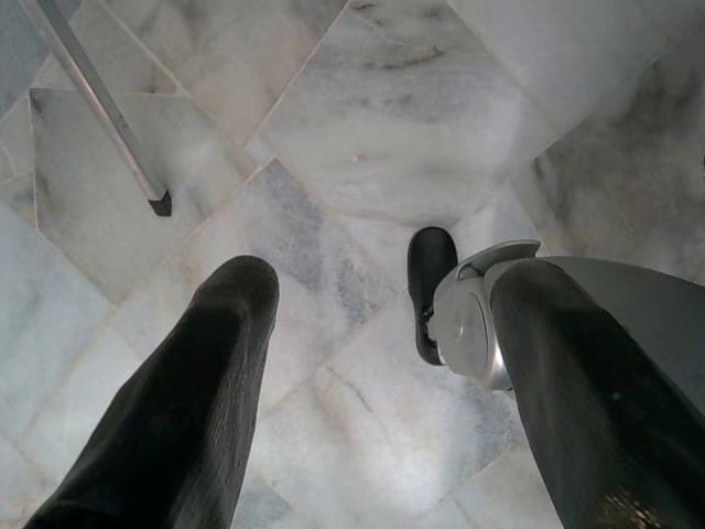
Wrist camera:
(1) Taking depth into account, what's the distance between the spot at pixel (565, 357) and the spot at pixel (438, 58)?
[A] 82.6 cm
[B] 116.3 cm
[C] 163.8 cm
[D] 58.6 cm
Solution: D
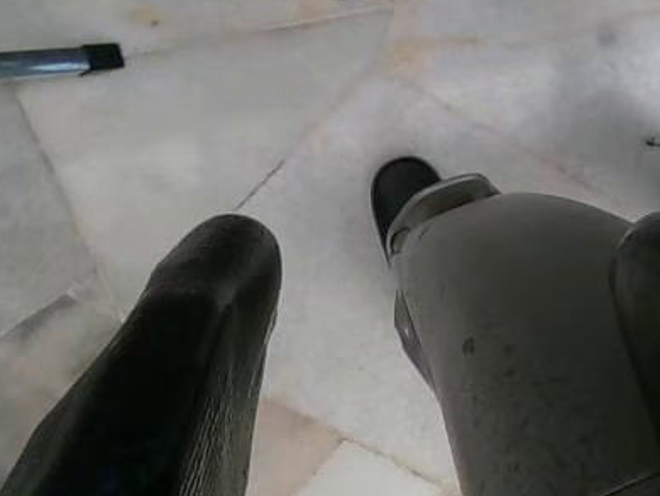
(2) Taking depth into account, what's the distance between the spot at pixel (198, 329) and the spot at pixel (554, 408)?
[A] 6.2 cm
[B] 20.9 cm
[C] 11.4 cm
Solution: A
